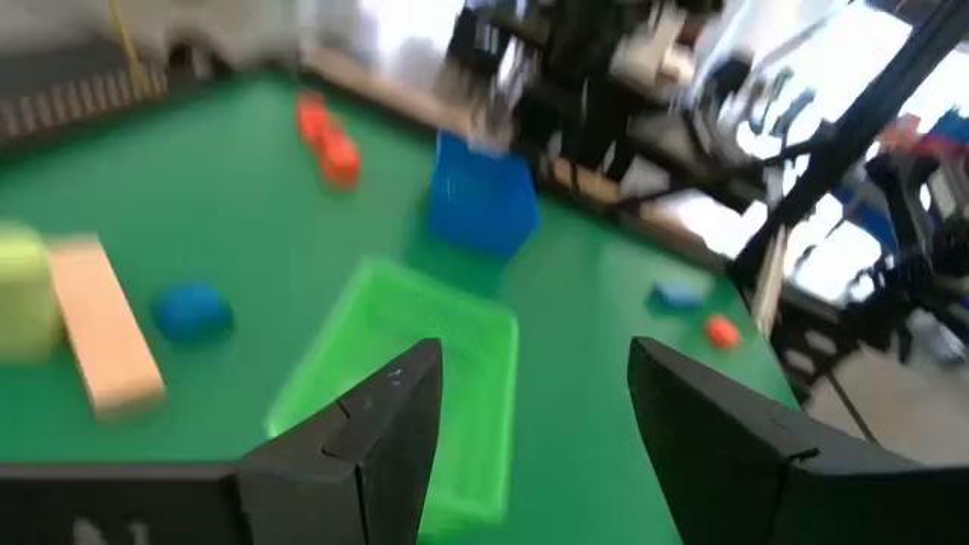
Input: Tell me whether the green tray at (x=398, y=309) is left or right of the end effector.
[A] right
[B] left
Output: [B]
Input: What distance separates the green tray from the camera?
[A] 36cm
[B] 21cm
Output: [A]
